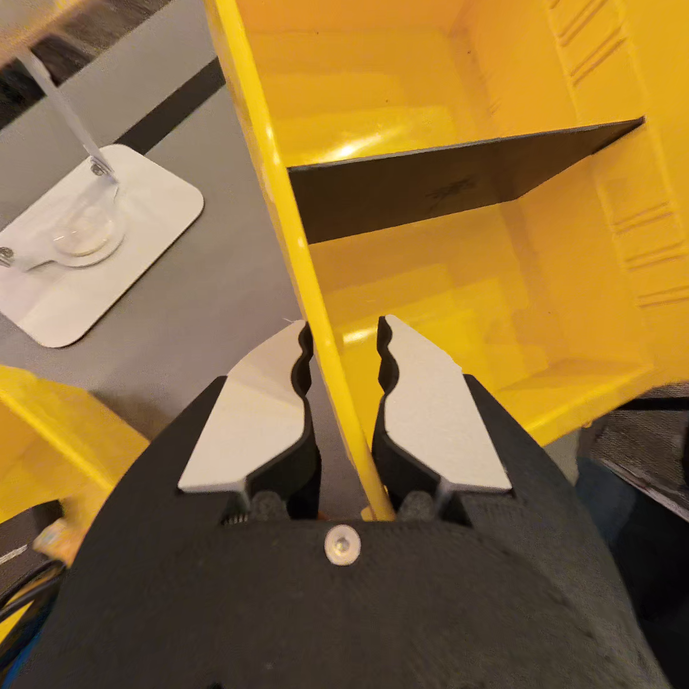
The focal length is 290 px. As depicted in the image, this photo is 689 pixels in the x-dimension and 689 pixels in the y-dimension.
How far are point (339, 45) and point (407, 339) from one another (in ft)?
0.67

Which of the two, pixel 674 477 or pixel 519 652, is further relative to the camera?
pixel 674 477

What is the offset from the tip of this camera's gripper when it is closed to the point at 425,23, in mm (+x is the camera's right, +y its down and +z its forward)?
(55, -208, 54)

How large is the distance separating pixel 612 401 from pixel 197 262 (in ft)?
1.20

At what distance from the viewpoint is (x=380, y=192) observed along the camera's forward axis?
0.14 m

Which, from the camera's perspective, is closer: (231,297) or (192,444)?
(192,444)

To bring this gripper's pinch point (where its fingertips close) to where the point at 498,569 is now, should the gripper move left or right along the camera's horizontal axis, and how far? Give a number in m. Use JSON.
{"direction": "right", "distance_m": 0.024}

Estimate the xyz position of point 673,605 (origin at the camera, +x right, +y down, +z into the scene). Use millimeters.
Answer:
(232, 184, 204)

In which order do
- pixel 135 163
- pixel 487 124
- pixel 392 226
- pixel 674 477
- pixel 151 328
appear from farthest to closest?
pixel 674 477 → pixel 135 163 → pixel 151 328 → pixel 487 124 → pixel 392 226

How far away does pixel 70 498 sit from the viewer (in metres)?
0.25

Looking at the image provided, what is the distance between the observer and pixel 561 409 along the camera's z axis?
0.530 feet

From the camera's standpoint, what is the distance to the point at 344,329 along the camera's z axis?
176mm

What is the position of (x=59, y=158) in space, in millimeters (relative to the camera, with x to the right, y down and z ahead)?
(-351, -229, 356)

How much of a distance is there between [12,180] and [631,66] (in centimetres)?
58.4

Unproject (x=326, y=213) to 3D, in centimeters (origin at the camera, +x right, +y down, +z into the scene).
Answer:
(-0.9, -6.3, 14.0)

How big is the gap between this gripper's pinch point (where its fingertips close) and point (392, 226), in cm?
8.2

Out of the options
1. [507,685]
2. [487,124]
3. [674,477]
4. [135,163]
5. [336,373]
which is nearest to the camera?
[507,685]

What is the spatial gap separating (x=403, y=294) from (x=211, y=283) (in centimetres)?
21.6

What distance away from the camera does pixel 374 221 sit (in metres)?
0.17

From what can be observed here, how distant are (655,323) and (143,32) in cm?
69.4

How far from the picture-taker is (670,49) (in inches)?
5.33

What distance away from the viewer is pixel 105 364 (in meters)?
0.28

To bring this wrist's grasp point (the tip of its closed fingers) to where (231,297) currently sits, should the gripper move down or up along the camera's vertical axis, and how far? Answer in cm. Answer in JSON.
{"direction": "up", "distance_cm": 3.8}

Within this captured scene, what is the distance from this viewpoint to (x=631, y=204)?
0.16 metres

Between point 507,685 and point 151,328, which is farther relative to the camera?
point 151,328

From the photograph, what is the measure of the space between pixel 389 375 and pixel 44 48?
256.1 centimetres

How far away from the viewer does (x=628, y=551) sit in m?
0.24
